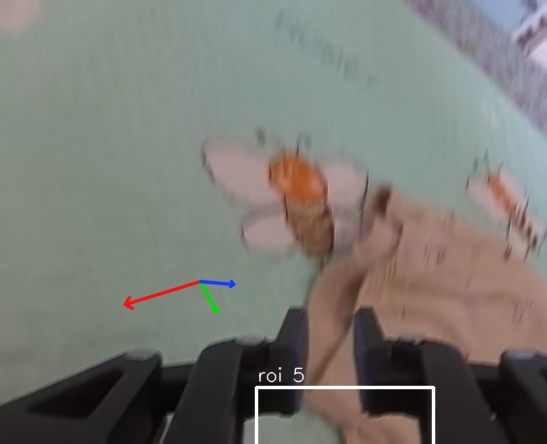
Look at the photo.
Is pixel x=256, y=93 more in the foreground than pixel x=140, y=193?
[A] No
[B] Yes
[A] No
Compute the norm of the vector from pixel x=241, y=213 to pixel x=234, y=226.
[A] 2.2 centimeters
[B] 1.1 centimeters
[B] 1.1 centimeters
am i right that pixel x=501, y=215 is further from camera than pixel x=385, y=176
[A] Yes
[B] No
[A] Yes
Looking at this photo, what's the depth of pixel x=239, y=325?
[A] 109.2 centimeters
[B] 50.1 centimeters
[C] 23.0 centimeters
[C] 23.0 centimeters
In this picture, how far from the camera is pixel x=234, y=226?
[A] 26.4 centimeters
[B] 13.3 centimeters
[A] 26.4 centimeters
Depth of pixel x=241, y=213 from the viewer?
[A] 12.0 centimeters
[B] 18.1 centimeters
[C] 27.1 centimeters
[C] 27.1 centimeters
